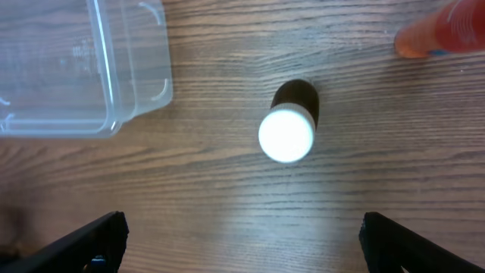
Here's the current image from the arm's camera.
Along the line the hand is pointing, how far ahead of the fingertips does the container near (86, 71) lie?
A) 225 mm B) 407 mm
A

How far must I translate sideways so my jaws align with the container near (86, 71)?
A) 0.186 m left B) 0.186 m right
A

